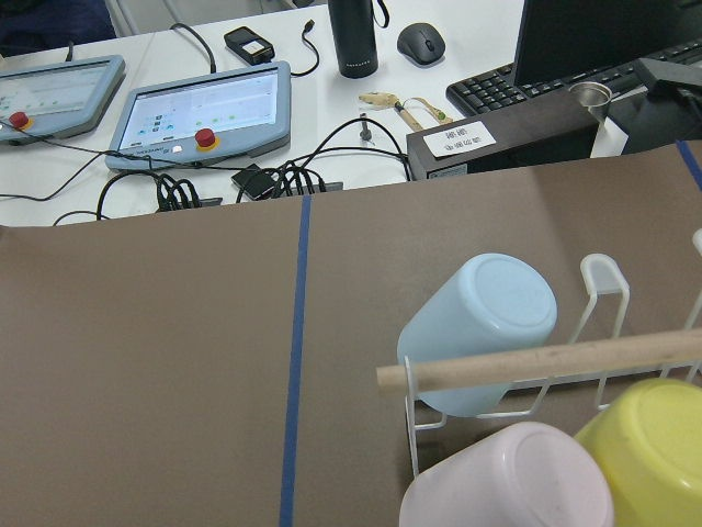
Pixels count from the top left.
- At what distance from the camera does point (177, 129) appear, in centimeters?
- 81.9 cm
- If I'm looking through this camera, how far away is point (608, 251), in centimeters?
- 46.4 cm
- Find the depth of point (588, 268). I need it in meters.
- 0.269 m
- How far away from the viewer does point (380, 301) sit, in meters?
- 0.468 m
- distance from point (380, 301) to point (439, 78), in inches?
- 20.7 in
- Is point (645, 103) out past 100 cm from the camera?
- no
